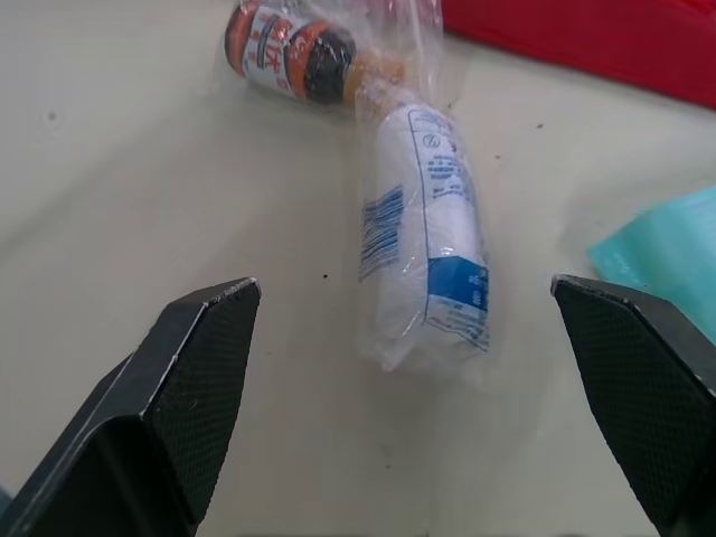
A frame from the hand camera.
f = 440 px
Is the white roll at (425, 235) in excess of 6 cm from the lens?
Yes.
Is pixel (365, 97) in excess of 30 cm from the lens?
No.
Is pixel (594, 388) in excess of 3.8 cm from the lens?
Yes.
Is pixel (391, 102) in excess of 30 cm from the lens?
No.
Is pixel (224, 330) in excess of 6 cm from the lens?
Yes.
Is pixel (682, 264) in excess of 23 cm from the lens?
No.
